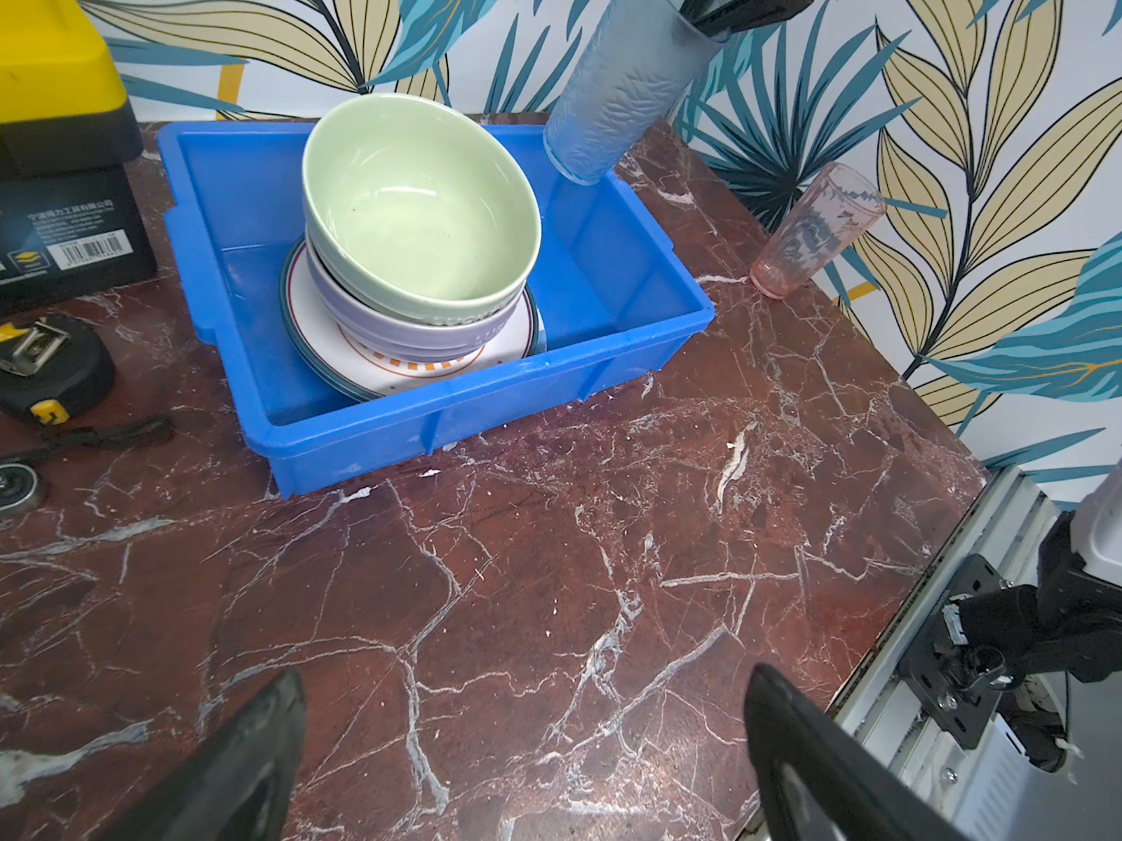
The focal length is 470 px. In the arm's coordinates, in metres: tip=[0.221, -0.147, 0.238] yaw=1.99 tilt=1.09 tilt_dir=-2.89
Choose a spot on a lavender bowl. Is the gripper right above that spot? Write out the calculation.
Lavender bowl: at (416, 343)
Going straight down, the gripper lands at: (394, 739)
Gap right in the image: about -0.026 m (measured in the arm's xy plane; from this camera angle, the point appears right of the landing spot)
Gap up in the image: about 0.200 m
Image right, in the arm's axes = (cos(yaw), sin(yaw)) = (cos(1.99), sin(1.99)) = (-0.407, 0.913)
Image up, in the arm's axes = (-sin(yaw), cos(yaw)) = (-0.913, -0.407)
Move = gap right * image right + gap up * image up = -0.026 * (-0.407, 0.913) + 0.200 * (-0.913, -0.407) = (-0.172, -0.105) m
Target = tip + move = (0.221, -0.147) + (-0.172, -0.105) = (0.049, -0.252) m
Length of the move = sqrt((-0.172)^2 + (-0.105)^2) = 0.202 m
Lined up (within 0.02 m)? 0.202 >= 0.02, so no
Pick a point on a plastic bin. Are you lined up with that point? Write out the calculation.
Plastic bin: at (621, 302)
Going straight down, the gripper lands at: (394, 739)
Gap right in the image: about 0.169 m
Gap up in the image: about 0.350 m
Image right, in the arm's axes = (cos(yaw), sin(yaw)) = (cos(1.99), sin(1.99)) = (-0.407, 0.913)
Image up, in the arm's axes = (-sin(yaw), cos(yaw)) = (-0.913, -0.407)
Move = gap right * image right + gap up * image up = 0.169 * (-0.407, 0.913) + 0.350 * (-0.913, -0.407) = (-0.388, 0.012) m
Target = tip + move = (0.221, -0.147) + (-0.388, 0.012) = (-0.167, -0.135) m
Length of the move = sqrt((-0.388)^2 + 0.012^2) = 0.388 m
Lined up (within 0.02 m)? 0.388 >= 0.02, so no
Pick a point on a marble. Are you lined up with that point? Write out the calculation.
Marble: at (523, 605)
Going straight down, the gripper lands at: (394, 739)
Gap right in the image: about 0.077 m
Gap up in the image: about 0.074 m
Image right, in the arm's axes = (cos(yaw), sin(yaw)) = (cos(1.99), sin(1.99)) = (-0.407, 0.913)
Image up, in the arm's axes = (-sin(yaw), cos(yaw)) = (-0.913, -0.407)
Move = gap right * image right + gap up * image up = 0.077 * (-0.407, 0.913) + 0.074 * (-0.913, -0.407) = (-0.099, 0.040) m
Target = tip + move = (0.221, -0.147) + (-0.099, 0.040) = (0.122, -0.107) m
Length of the move = sqrt((-0.099)^2 + 0.040^2) = 0.107 m
Lined up (within 0.02 m)? 0.107 >= 0.02, so no
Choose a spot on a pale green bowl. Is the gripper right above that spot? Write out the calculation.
Pale green bowl: at (421, 200)
Going straight down, the gripper lands at: (394, 739)
Gap right in the image: about -0.040 m (measured in the arm's xy plane; from this camera angle, the point appears right of the landing spot)
Gap up in the image: about 0.326 m
Image right, in the arm's axes = (cos(yaw), sin(yaw)) = (cos(1.99), sin(1.99)) = (-0.407, 0.913)
Image up, in the arm's axes = (-sin(yaw), cos(yaw)) = (-0.913, -0.407)
Move = gap right * image right + gap up * image up = -0.040 * (-0.407, 0.913) + 0.326 * (-0.913, -0.407) = (-0.281, -0.169) m
Target = tip + move = (0.221, -0.147) + (-0.281, -0.169) = (-0.060, -0.316) m
Length of the move = sqrt((-0.281)^2 + (-0.169)^2) = 0.328 m
Lined up (within 0.02 m)? 0.328 >= 0.02, so no
